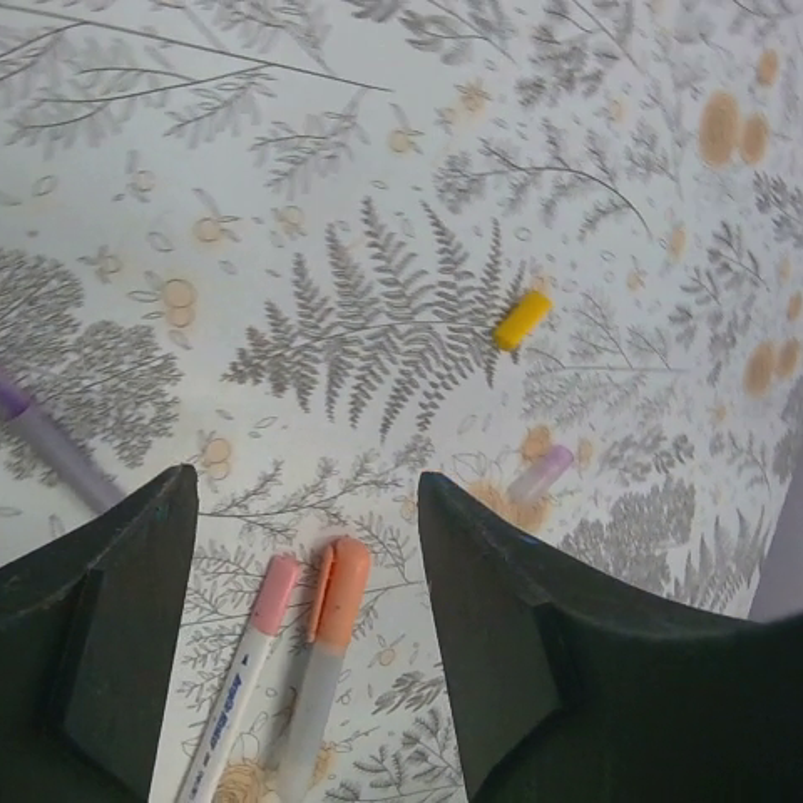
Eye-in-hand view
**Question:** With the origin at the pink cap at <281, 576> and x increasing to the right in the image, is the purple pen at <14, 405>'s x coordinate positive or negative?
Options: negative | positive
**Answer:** negative

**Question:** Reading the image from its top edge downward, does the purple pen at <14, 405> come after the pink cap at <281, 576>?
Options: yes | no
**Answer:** no

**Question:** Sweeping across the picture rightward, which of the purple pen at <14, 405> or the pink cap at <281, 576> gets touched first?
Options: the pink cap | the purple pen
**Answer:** the purple pen

